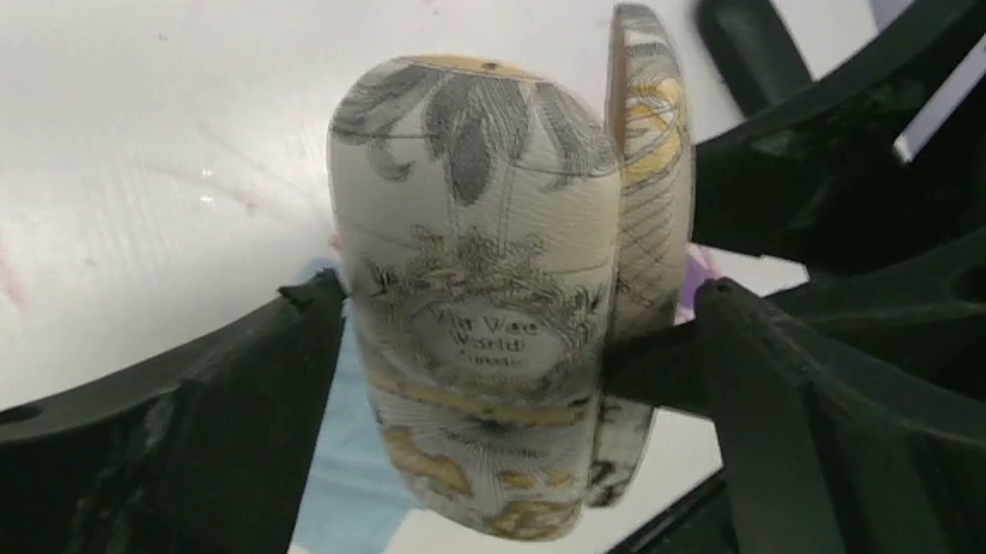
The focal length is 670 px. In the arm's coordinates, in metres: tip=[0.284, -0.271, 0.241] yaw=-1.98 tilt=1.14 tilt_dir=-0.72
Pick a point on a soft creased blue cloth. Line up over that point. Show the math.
Soft creased blue cloth: pixel (354, 506)
Spot straight below the gripper: (522, 292)
Offset right in the image ≈ 0.037 m (as if seen from straight overhead; perspective puts the point's pixel left of the landing spot)
Offset up in the image ≈ -0.097 m
Image right, in the arm's axes = (cos(yaw), sin(yaw)) = (cos(-1.98), sin(-1.98)) = (-0.398, -0.917)
Image up, in the arm's axes = (-sin(yaw), cos(yaw)) = (0.917, -0.398)
Move = offset right * image right + offset up * image up = 0.037 * (-0.398, -0.917) + (-0.097) * (0.917, -0.398) = (-0.104, 0.005) m
Goal = tip + move = (0.284, -0.271) + (-0.104, 0.005) = (0.180, -0.266) m
Distance to move = sqrt((-0.104)^2 + 0.005^2) = 0.104 m
Lined up before the move (within 0.02 m)? 0.104 >= 0.02, so no
